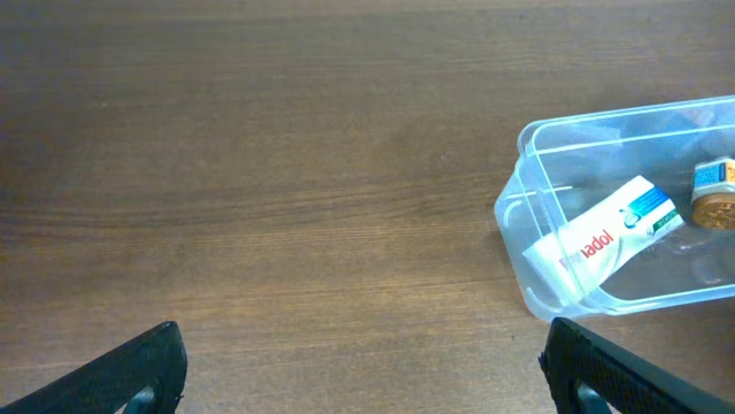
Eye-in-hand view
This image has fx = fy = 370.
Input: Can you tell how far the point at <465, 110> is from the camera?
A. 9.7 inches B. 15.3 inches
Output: B. 15.3 inches
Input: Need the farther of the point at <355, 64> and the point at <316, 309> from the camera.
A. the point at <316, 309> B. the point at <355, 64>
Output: B. the point at <355, 64>
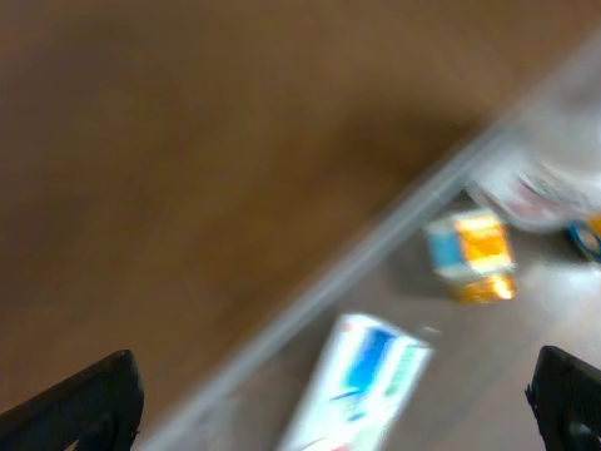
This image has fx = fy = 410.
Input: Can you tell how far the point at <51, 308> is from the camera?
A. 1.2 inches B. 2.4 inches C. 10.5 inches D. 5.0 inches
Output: C. 10.5 inches
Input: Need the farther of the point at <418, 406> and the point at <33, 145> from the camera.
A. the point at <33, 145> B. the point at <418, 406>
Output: A. the point at <33, 145>
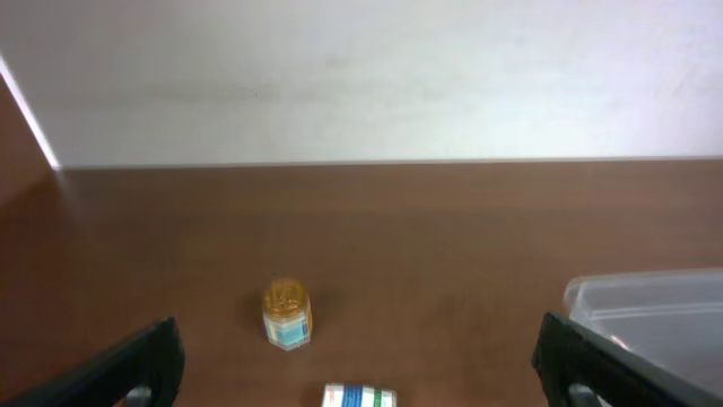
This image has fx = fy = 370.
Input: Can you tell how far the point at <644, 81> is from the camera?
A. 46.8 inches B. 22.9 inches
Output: B. 22.9 inches
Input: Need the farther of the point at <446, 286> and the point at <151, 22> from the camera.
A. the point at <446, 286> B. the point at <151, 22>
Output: B. the point at <151, 22>
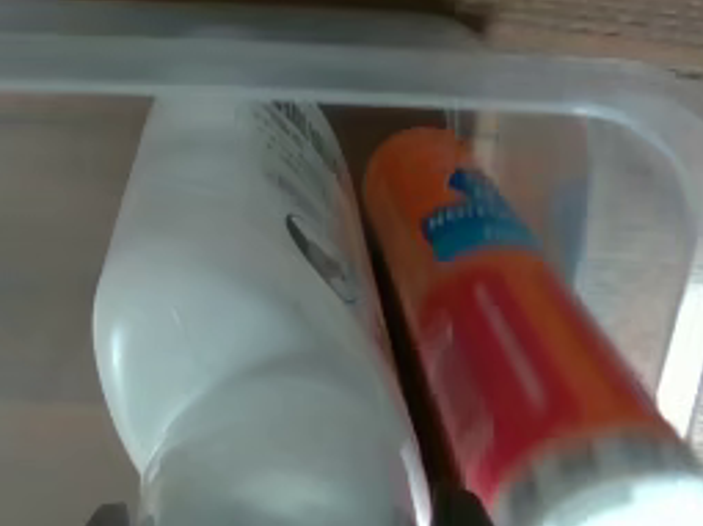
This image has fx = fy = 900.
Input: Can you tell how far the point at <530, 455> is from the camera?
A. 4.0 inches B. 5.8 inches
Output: A. 4.0 inches
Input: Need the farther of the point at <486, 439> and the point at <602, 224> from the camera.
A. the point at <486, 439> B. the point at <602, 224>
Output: B. the point at <602, 224>
